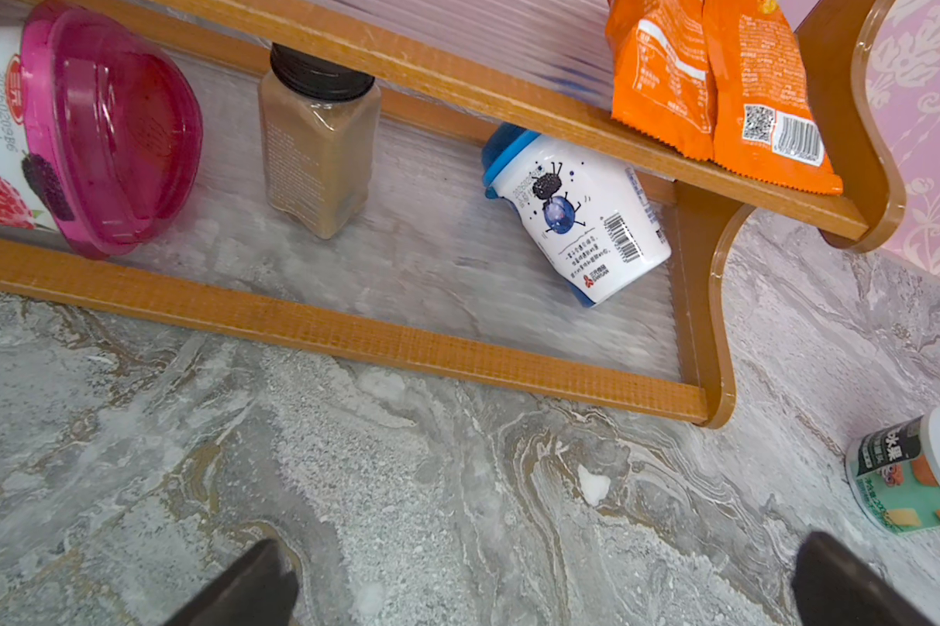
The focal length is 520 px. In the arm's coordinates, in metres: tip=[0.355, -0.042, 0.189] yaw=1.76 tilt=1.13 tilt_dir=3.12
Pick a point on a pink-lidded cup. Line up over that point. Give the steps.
Pink-lidded cup: at (36, 125)
Where the gripper would land: (377, 617)
Gap right in the image ≈ -0.162 m
Gap up in the image ≈ 0.137 m
Image right, in the arm's axes = (cos(yaw), sin(yaw)) = (cos(1.76), sin(1.76)) = (-0.188, 0.982)
Image up, in the arm's axes = (-sin(yaw), cos(yaw)) = (-0.982, -0.188)
Move = gap right * image right + gap up * image up = -0.162 * (-0.188, 0.982) + 0.137 * (-0.982, -0.188) = (-0.104, -0.185) m
Goal = tip + move = (0.355, -0.042) + (-0.104, -0.185) = (0.251, -0.227) m
Distance to move = sqrt((-0.104)^2 + (-0.185)^2) = 0.212 m
Lined up before the move (within 0.02 m)? 0.212 >= 0.02, so no
